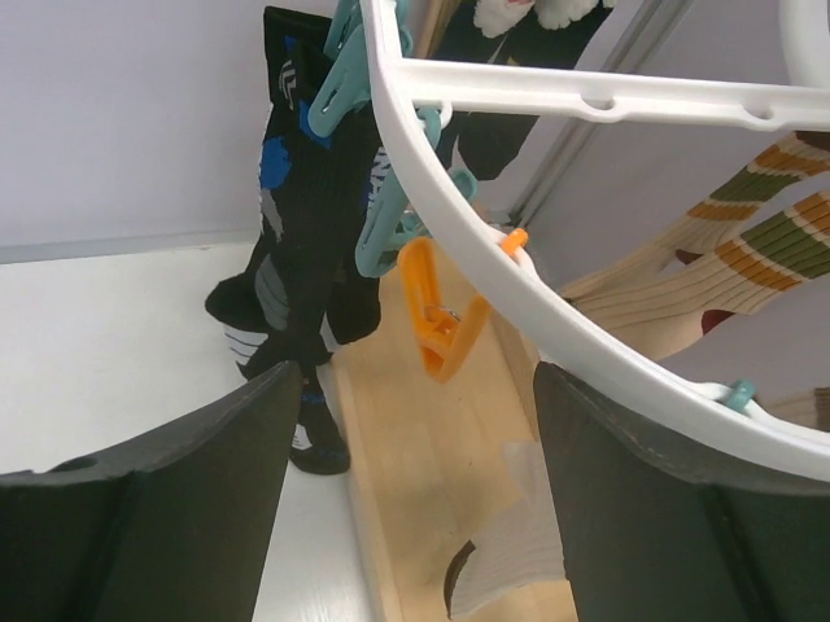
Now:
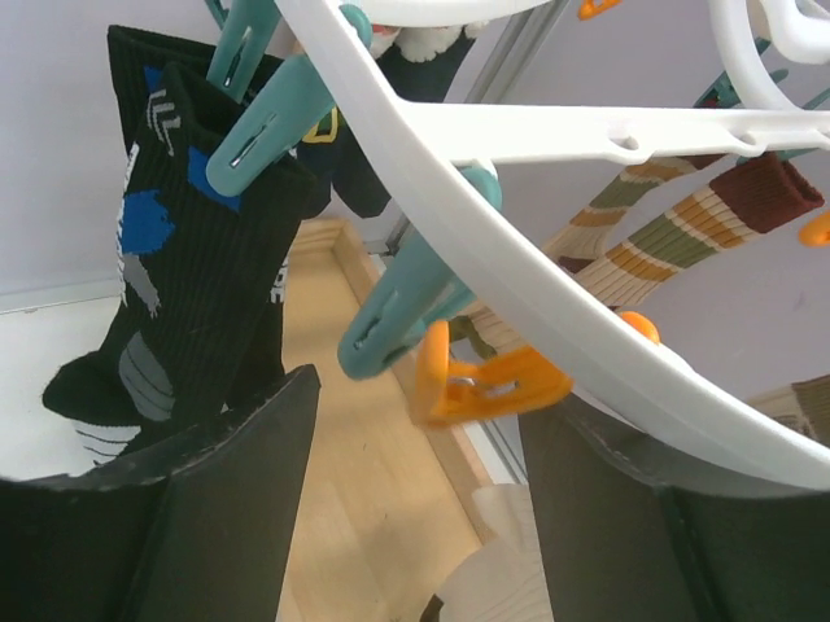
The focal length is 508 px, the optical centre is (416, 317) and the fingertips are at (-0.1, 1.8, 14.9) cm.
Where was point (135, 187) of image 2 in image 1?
[269, 135]
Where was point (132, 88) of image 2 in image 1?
[276, 54]
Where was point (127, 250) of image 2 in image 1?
[263, 186]
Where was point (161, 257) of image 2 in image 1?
[284, 190]
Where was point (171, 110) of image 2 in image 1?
[293, 75]
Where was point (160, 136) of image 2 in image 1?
[285, 95]
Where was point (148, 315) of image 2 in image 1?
[275, 240]
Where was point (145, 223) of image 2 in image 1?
[274, 163]
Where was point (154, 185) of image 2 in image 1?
[280, 133]
